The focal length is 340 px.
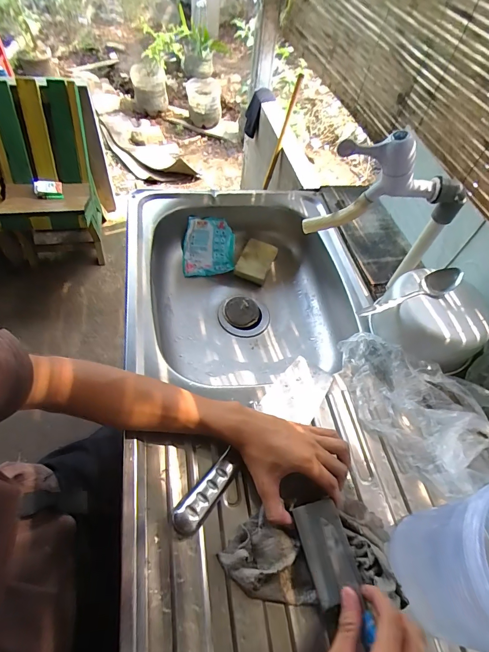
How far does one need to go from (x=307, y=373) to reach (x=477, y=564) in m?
0.293

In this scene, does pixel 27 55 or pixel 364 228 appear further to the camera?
pixel 27 55

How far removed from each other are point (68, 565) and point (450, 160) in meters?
0.960

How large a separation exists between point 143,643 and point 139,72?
8.464 ft

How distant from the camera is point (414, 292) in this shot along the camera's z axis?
51.6 centimetres

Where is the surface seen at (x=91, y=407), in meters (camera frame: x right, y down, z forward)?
(-0.180, 0.096, 0.402)

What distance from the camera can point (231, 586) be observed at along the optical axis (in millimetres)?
366

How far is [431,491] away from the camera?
428 mm

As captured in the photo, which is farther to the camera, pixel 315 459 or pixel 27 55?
pixel 27 55

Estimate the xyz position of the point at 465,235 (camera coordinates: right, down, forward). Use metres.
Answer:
(0.373, -0.153, 0.579)

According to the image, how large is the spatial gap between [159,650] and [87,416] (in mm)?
245

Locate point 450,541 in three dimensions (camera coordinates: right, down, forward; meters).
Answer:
(0.182, 0.190, 0.302)

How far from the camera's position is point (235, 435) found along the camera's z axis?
0.407 metres

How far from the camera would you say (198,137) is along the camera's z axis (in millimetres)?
2240

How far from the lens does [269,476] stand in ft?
1.296

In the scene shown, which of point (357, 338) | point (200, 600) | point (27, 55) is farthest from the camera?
point (27, 55)

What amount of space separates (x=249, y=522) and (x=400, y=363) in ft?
0.988

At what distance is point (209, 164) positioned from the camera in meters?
2.236

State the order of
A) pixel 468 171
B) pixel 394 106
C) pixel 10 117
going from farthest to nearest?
1. pixel 10 117
2. pixel 394 106
3. pixel 468 171

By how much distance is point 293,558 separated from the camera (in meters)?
0.372

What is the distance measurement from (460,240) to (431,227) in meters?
0.138

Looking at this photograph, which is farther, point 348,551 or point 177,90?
point 177,90

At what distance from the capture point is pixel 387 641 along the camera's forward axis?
0.286 metres
